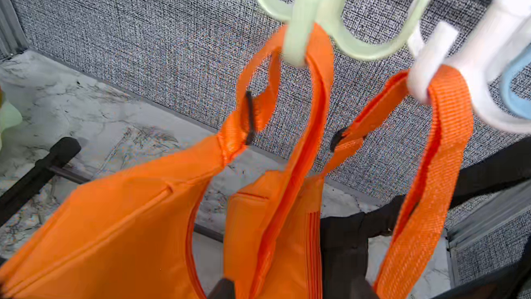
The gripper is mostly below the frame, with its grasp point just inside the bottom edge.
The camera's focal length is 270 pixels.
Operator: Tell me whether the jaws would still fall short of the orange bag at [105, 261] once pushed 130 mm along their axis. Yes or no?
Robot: no
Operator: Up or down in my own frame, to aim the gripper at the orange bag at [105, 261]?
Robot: down
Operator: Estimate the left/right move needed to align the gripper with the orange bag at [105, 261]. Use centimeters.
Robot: left 13
